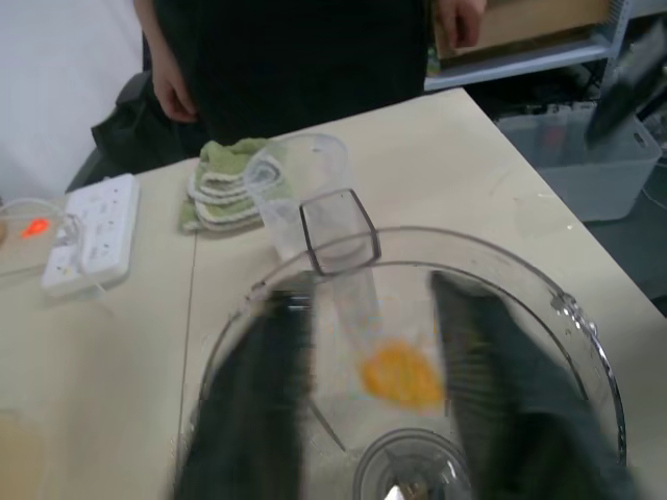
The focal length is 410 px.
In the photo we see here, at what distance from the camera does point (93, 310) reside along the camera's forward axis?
428mm

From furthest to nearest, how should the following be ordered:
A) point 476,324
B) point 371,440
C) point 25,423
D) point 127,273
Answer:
point 127,273, point 25,423, point 371,440, point 476,324

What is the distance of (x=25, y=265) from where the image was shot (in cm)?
50.2

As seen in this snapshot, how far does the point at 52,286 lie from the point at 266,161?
26.8 centimetres

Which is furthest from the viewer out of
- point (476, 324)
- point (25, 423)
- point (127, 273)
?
point (127, 273)

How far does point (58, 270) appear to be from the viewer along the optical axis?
1.451 feet

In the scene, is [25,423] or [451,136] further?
[451,136]

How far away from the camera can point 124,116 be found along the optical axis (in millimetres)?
958

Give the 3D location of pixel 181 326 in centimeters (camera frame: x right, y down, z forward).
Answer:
(-14.9, 7.4, 39.3)

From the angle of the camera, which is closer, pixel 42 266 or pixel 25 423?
pixel 25 423

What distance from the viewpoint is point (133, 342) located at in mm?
390

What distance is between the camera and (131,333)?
39.8cm

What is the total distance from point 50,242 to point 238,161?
0.27 metres

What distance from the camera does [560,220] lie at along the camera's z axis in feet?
1.29

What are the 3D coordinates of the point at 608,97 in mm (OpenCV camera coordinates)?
(122, -69, 186)

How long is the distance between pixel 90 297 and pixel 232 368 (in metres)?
0.45

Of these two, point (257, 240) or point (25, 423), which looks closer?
point (25, 423)

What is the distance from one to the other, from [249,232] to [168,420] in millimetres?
212

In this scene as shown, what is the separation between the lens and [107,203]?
0.52 metres

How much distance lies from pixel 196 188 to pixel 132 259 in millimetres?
115

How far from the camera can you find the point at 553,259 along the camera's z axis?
363 millimetres

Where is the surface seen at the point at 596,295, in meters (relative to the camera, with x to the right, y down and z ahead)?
(0.208, 0.037, 0.331)

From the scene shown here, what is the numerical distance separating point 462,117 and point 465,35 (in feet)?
0.62
